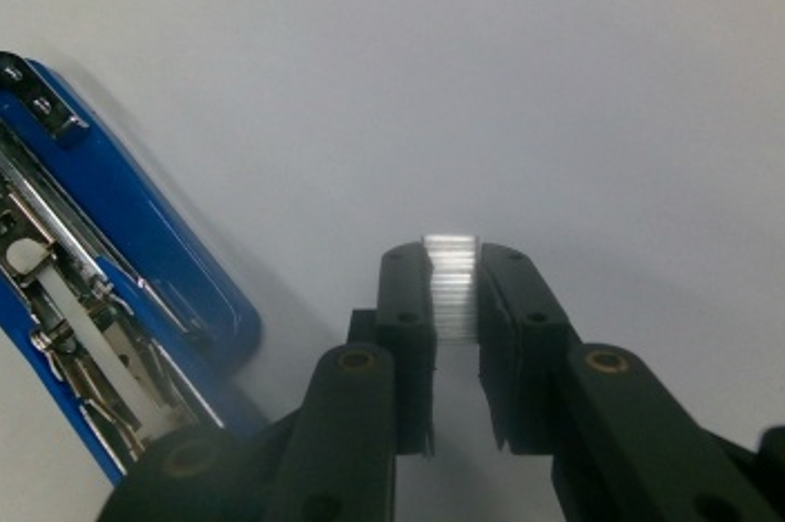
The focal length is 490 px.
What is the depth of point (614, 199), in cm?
13.5
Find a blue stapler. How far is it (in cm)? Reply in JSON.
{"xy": [128, 317], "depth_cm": 10.4}
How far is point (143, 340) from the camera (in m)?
0.10
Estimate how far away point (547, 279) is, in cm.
13.1
